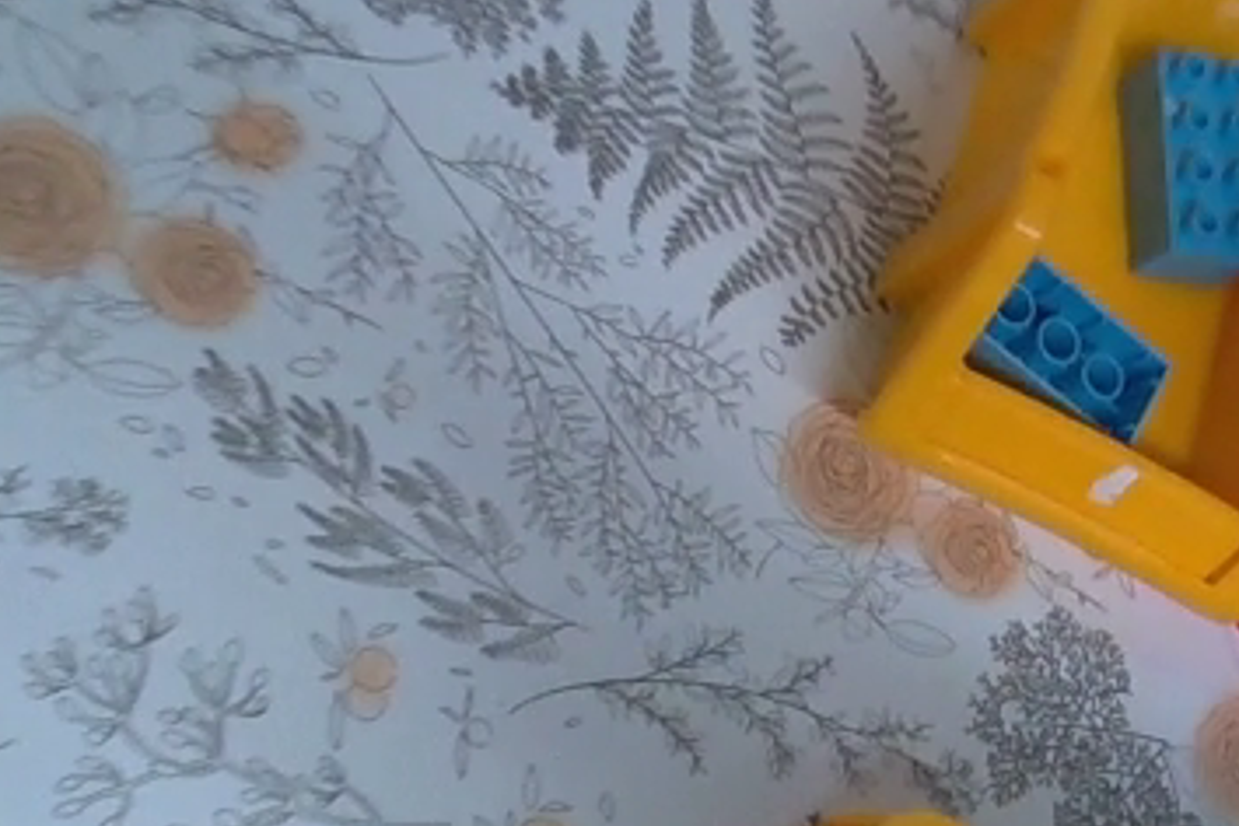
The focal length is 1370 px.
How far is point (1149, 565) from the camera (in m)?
0.351
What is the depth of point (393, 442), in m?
0.333
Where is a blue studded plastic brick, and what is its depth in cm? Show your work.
Position in the image: (1184, 103)
Opposite edges: (1185, 49), (1199, 283)
Span in pixels = √((1199 - 1185)² + (283 - 49)²) = 234 px
True span ≈ 6.9 cm
Distance from the camera = focal length · true span / span in pixels = 1370 · 6.9 / 234 = 40.4 cm
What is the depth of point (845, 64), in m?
0.389
